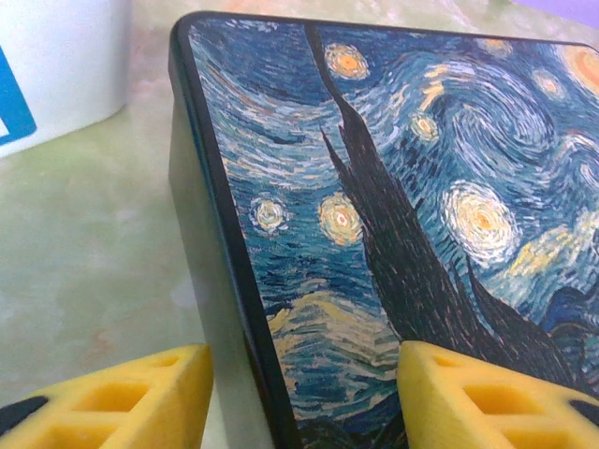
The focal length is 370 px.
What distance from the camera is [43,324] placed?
142mm

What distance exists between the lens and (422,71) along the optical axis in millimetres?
149

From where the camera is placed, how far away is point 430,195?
4.84 inches

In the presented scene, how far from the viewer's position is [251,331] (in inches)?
3.35

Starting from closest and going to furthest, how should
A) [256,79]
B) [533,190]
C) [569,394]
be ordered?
[569,394] → [256,79] → [533,190]

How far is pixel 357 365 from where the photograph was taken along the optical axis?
3.60 inches

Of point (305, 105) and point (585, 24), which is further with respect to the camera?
point (585, 24)

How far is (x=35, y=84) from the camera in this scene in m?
0.13

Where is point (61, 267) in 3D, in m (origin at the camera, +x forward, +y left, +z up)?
(0.152, 0.099, -0.018)

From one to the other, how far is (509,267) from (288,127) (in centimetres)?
8.7

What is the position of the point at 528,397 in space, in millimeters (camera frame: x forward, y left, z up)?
(66, -41, -31)

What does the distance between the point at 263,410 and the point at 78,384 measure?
0.04m

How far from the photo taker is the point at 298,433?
0.08m

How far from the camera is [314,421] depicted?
8.2 cm

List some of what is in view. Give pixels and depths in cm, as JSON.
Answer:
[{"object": "starry-night tin", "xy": [393, 187], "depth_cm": 11.9}]

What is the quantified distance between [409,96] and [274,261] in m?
0.09

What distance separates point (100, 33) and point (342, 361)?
5.52 inches

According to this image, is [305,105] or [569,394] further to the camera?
[305,105]
